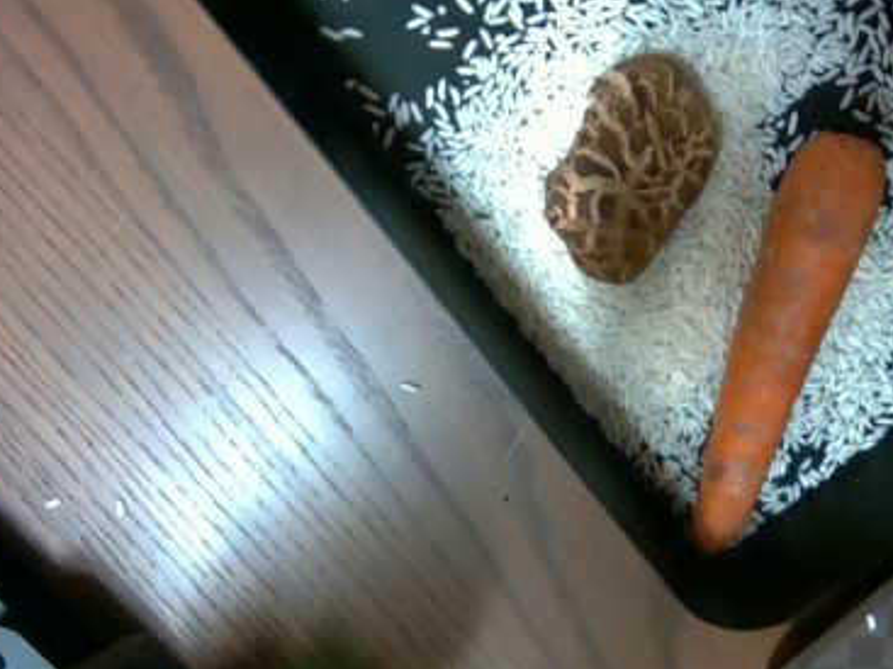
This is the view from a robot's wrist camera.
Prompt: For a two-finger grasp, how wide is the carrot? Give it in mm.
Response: 24 millimetres

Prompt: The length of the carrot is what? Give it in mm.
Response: 136 millimetres end to end.

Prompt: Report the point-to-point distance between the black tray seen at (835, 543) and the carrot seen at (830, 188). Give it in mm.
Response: That's roughly 116 millimetres.

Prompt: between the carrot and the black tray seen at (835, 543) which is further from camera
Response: The black tray is further.

